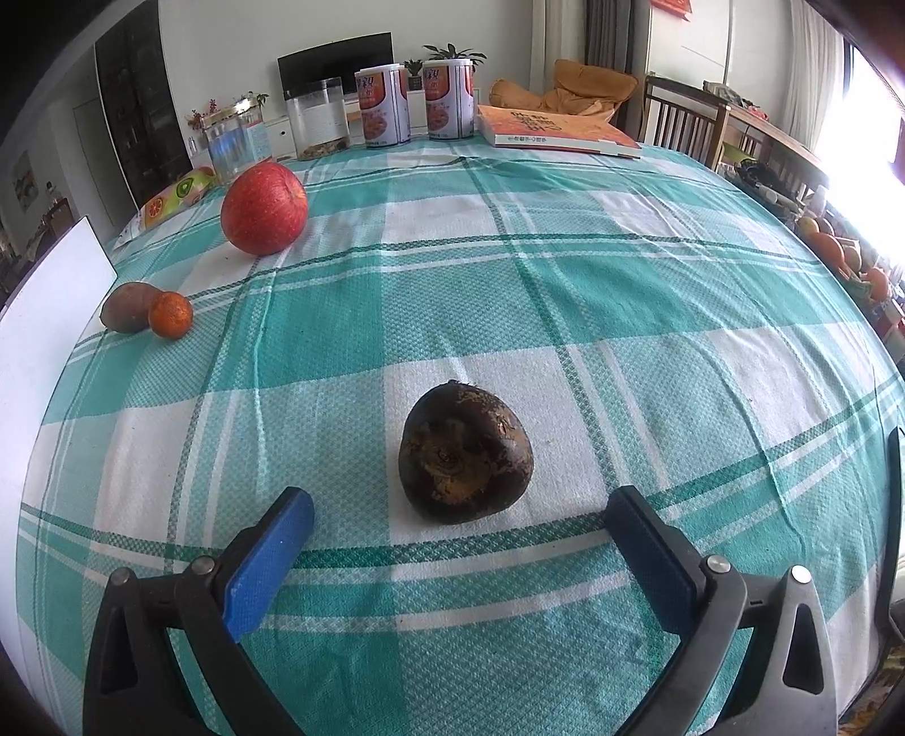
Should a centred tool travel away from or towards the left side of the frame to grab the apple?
Towards

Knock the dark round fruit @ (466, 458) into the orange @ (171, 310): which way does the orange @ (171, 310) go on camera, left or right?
Left

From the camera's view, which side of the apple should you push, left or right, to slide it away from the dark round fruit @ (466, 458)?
Right

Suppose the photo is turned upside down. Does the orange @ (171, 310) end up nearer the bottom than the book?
No

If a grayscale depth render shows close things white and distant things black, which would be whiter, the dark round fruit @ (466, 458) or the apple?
The dark round fruit

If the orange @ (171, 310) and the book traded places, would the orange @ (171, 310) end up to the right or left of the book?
Right

